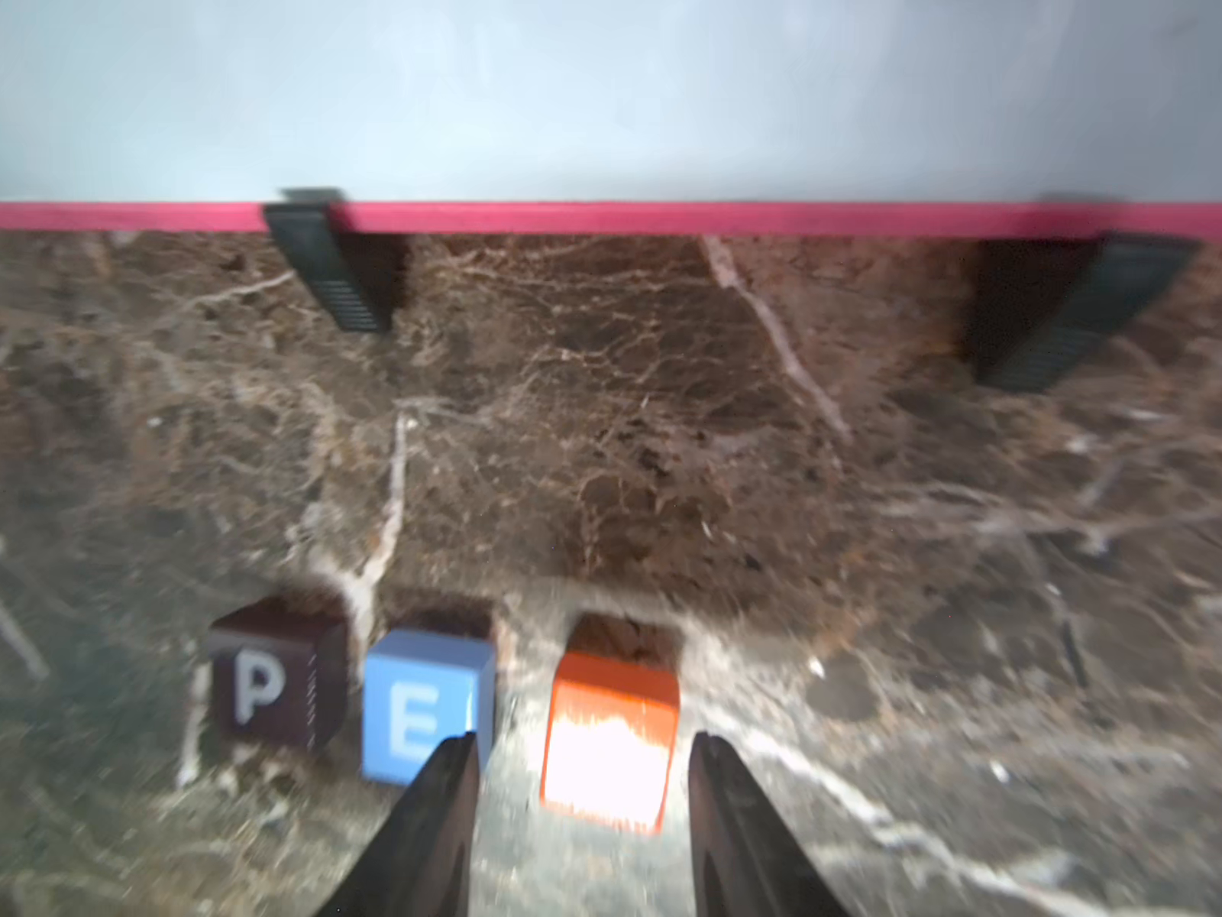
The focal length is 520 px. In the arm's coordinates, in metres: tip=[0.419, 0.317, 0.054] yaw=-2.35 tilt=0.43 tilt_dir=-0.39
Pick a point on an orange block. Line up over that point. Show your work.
Orange block: pixel (614, 701)
Spot straight below the gripper: (599, 696)
Offset right in the picture ≈ 0.004 m
Offset up in the picture ≈ -0.001 m
Picture right, in the arm's axes = (cos(yaw), sin(yaw)) = (cos(-2.35), sin(-2.35)) = (-0.703, -0.711)
Picture up, in the arm's axes = (-sin(yaw), cos(yaw)) = (0.711, -0.703)
Move = offset right · picture right + offset up · picture up = 0.004 · (-0.703, -0.711) + (-0.001) · (0.711, -0.703) = (-0.004, -0.002) m
Target = tip + move = (0.419, 0.317) + (-0.004, -0.002) = (0.415, 0.315) m
Length of the move = √((-0.004)² + (-0.002)²) = 0.004 m
Lined up already (within 0.02 m)? 0.004 < 0.02, so yes
